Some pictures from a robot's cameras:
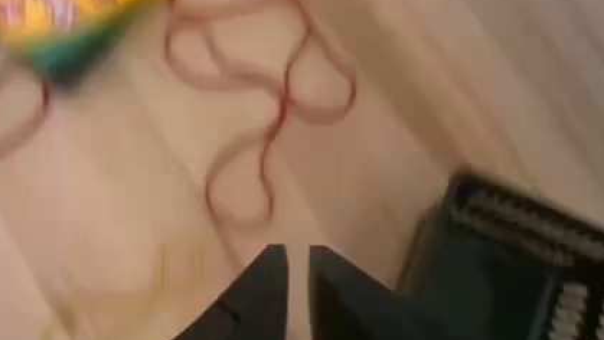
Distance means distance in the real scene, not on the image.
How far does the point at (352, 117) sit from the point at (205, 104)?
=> 8cm
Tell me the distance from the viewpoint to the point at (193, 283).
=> 23cm
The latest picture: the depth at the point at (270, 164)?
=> 25cm
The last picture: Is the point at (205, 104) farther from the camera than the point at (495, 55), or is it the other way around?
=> the point at (495, 55)
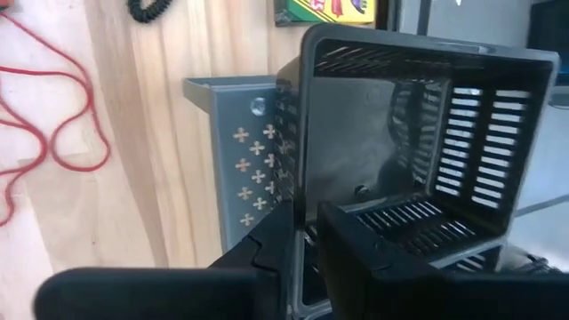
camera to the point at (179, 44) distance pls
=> 24cm
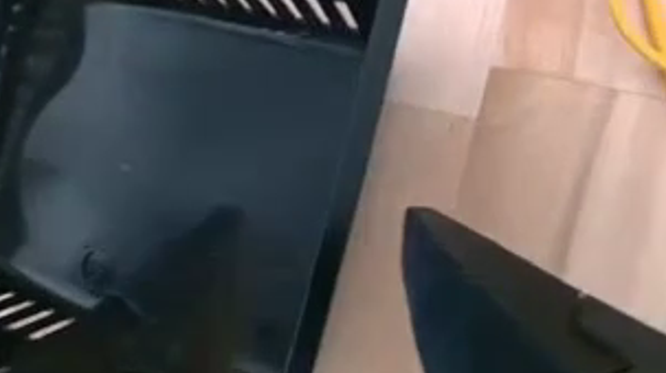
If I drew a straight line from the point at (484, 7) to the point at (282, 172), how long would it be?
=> 6cm
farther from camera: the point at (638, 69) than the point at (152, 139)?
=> nope
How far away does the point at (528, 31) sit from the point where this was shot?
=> 16cm
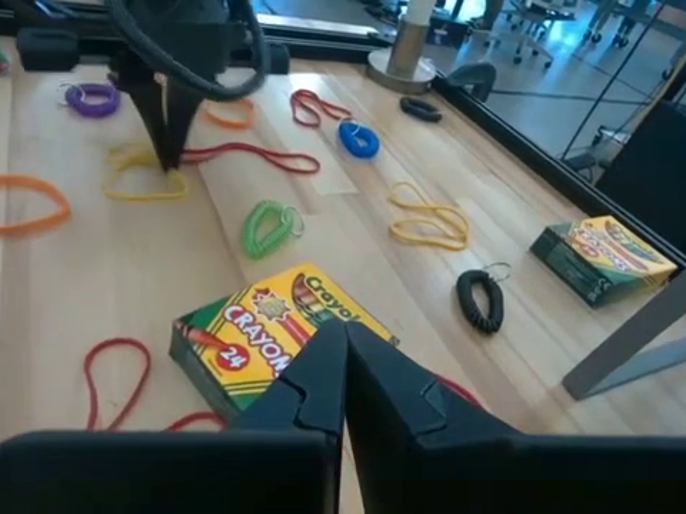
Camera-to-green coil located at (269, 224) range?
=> 35cm
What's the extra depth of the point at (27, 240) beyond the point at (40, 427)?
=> 8cm
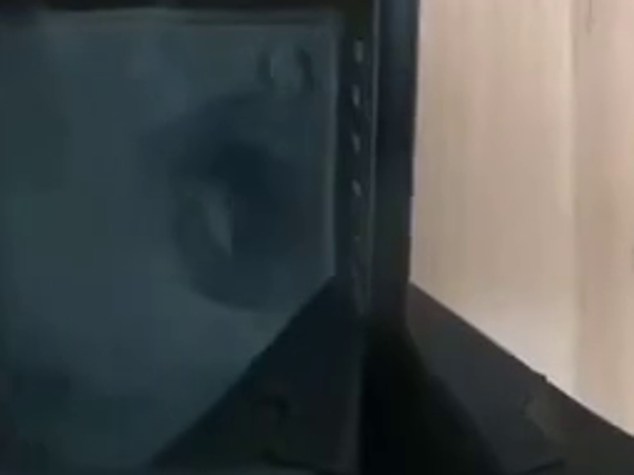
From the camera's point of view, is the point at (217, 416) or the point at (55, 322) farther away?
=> the point at (55, 322)
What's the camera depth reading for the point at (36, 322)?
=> 15cm
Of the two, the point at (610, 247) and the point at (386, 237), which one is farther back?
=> the point at (610, 247)
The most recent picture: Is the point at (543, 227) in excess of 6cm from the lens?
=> yep
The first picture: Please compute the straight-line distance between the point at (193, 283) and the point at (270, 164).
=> 7cm
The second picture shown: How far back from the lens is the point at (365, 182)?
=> 19cm
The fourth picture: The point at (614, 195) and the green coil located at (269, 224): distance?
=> 242cm
